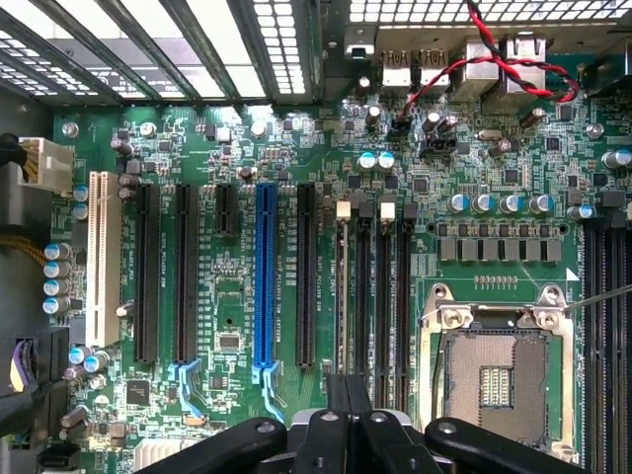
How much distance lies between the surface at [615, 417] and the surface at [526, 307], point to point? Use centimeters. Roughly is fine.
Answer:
7 centimeters
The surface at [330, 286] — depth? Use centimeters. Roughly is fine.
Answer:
20 centimeters
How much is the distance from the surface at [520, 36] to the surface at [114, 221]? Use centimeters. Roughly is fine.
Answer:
21 centimeters
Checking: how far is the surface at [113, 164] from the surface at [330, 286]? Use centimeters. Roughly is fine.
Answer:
13 centimeters
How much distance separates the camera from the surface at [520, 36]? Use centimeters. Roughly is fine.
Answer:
17 centimeters
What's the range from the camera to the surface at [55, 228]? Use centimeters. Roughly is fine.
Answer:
20 centimeters
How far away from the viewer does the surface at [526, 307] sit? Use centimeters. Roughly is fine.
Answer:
19 centimeters
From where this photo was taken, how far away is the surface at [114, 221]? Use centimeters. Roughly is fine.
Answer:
19 centimeters
